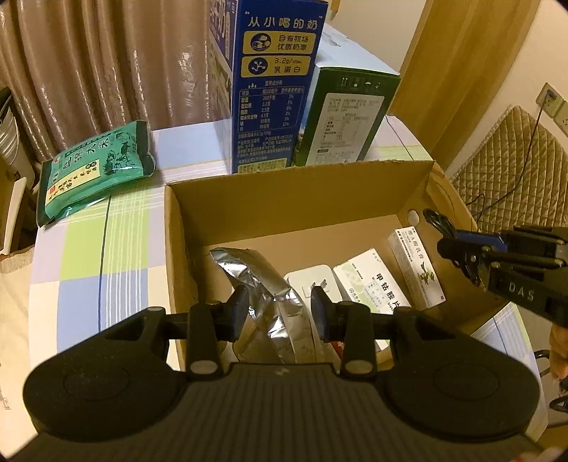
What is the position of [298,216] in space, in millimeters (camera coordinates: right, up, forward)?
(20, 14, 333)

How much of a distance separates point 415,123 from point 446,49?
247 mm

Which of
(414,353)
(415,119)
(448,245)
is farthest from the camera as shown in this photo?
(415,119)

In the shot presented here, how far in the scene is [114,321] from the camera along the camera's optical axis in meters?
0.26

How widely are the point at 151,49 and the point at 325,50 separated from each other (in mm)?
994

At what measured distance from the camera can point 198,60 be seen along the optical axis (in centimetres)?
98.1

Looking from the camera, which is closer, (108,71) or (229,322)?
(229,322)

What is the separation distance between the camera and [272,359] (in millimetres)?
264

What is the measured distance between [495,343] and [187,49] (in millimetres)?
1392

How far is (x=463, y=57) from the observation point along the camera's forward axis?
0.46 meters

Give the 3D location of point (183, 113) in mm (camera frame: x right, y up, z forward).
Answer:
(-511, 584, 1204)

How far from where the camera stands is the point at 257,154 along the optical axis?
349mm

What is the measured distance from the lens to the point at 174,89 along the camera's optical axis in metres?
1.06

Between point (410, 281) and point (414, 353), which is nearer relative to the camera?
point (414, 353)

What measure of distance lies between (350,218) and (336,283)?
0.351ft

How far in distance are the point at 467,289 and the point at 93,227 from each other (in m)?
0.52

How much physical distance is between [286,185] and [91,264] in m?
0.28

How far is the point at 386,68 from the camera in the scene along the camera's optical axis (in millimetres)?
287

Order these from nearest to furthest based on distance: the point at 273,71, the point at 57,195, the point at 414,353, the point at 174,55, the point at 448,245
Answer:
the point at 414,353 → the point at 448,245 → the point at 273,71 → the point at 57,195 → the point at 174,55

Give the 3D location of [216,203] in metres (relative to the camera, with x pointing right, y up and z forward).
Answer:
(-0.067, 0.025, 0.263)

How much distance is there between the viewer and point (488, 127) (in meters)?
0.68

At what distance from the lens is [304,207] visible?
12.42 inches

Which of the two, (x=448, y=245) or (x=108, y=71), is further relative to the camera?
(x=108, y=71)
